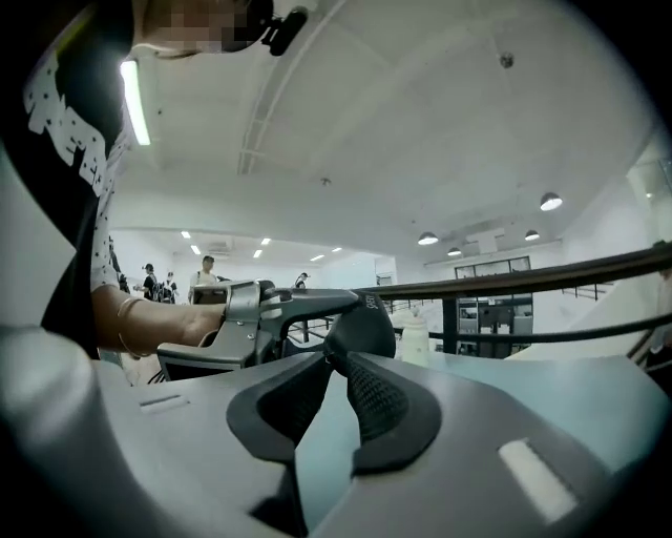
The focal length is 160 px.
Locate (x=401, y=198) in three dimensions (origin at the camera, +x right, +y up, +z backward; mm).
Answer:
(1728, 1968, -3743)

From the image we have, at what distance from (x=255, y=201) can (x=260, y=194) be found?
0.18m

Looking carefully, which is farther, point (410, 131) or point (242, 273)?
point (242, 273)

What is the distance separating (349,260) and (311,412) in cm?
677.8

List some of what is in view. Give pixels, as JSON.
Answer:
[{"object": "black metal railing", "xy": [525, 274]}]

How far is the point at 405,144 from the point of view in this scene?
2320mm

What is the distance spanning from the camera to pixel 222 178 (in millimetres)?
2516

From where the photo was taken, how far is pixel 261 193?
3007 millimetres

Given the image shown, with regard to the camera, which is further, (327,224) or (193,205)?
(327,224)

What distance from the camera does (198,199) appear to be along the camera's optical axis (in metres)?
2.40

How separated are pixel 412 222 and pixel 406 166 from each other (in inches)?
84.33

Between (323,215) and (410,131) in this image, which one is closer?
(410,131)

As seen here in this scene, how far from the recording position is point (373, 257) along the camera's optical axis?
6.46m

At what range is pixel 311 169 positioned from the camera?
296.2 centimetres

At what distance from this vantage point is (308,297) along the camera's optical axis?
161 millimetres

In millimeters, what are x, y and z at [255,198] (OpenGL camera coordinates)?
(-1681, 1595, -2972)

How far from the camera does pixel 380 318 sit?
6.28 inches

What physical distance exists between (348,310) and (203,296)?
0.564 ft
